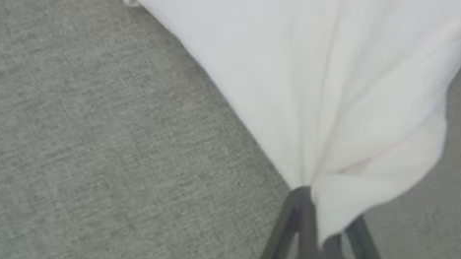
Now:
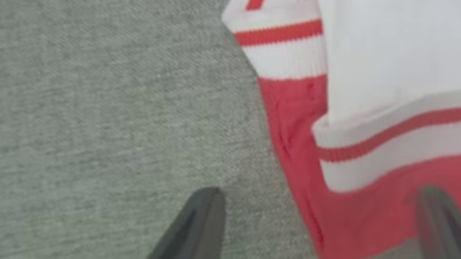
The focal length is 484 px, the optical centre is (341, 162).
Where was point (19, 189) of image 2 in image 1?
out of view
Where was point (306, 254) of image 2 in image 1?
out of view
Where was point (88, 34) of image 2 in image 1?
out of view
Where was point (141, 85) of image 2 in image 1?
out of view
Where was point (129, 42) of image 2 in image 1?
out of view
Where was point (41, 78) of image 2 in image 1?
out of view
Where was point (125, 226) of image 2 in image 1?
out of view
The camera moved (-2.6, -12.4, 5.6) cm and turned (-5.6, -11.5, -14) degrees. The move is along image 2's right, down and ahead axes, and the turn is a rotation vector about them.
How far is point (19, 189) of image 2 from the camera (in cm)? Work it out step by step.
Match in image 1: out of view, so can't triangulate
Estimated depth ≈ 12.3 cm
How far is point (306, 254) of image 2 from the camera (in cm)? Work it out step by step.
Match in image 1: out of view, so can't triangulate
Estimated depth ≈ 11.9 cm
